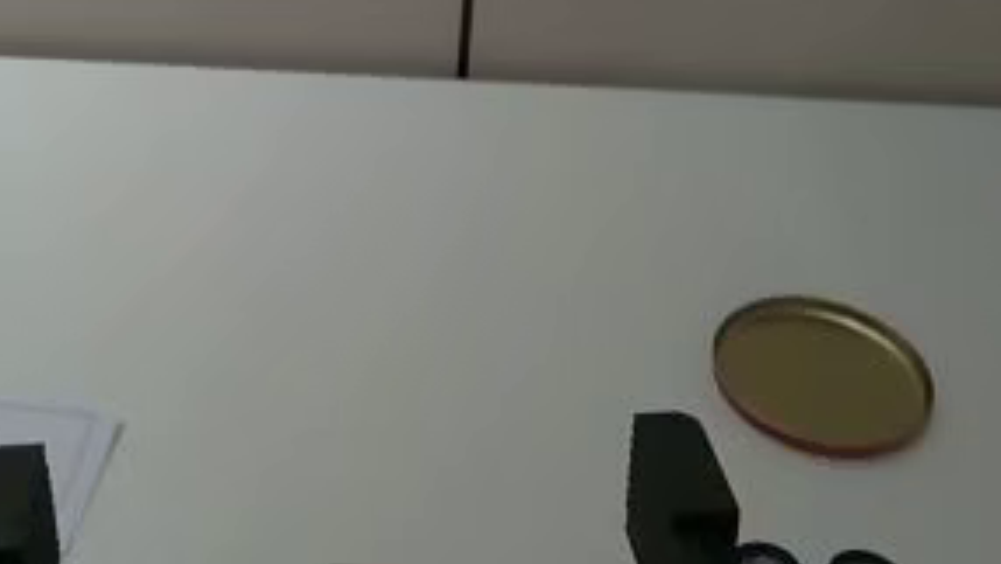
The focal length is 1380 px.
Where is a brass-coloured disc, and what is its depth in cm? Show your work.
Location: (810, 369)
Endpoints: (714, 339), (929, 411)
Apparent size = √((929 − 714)² + (411 − 339)²) = 227 px
Physical size ≈ 6.6 cm
Distance from the camera = focal length × physical size / apparent size = 1380 × 6.6 / 227 = 40.1 cm
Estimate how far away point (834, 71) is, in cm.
54.5
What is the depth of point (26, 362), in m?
0.436
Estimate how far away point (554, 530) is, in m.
0.386
